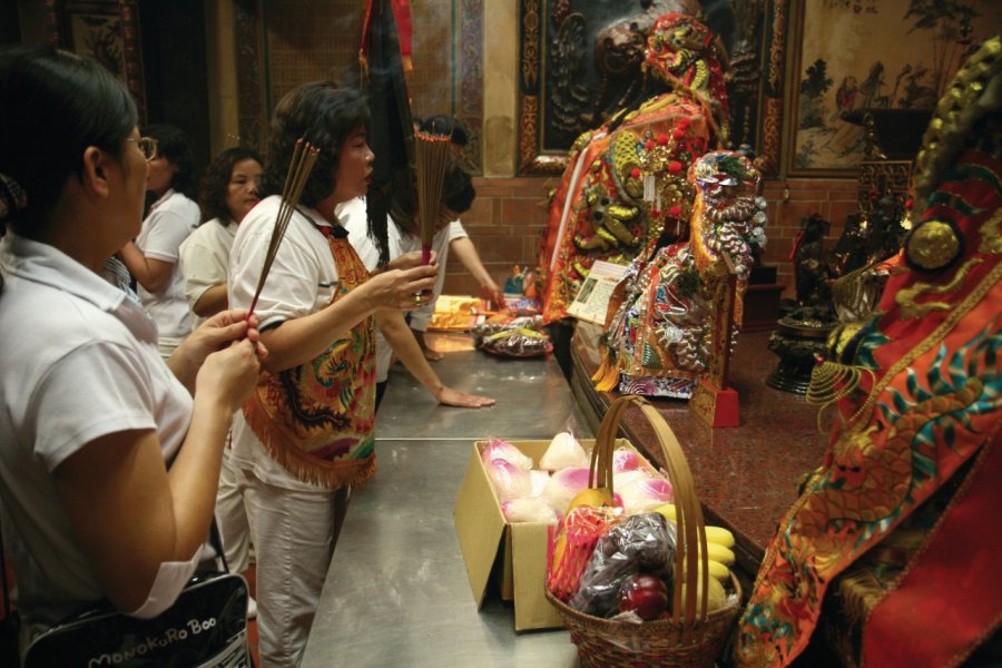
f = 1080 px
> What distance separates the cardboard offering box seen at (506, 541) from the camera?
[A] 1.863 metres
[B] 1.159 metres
A
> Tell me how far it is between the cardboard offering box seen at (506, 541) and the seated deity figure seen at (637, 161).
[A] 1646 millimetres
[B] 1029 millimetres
A
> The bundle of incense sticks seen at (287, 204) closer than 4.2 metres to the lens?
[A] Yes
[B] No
A
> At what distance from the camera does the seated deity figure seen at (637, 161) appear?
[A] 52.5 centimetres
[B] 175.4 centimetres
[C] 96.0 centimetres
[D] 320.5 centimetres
D
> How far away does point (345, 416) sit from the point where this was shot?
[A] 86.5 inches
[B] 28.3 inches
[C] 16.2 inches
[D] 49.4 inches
A
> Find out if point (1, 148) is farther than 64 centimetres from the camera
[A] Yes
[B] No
A
